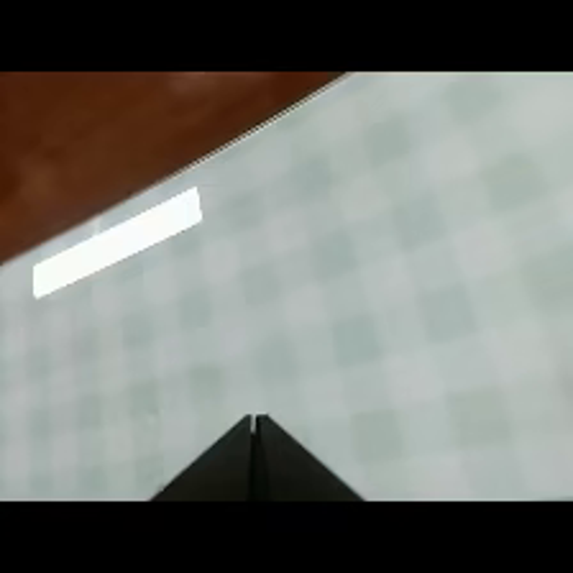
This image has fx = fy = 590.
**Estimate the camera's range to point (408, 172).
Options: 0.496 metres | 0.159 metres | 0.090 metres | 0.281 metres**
0.496 metres

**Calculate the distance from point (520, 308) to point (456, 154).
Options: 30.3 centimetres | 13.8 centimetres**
13.8 centimetres

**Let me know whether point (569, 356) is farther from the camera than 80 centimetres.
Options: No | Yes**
No

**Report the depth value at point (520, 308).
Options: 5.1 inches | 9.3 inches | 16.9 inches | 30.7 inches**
16.9 inches

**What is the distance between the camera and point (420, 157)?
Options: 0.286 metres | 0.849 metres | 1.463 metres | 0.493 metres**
0.493 metres

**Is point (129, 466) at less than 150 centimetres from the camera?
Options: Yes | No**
Yes

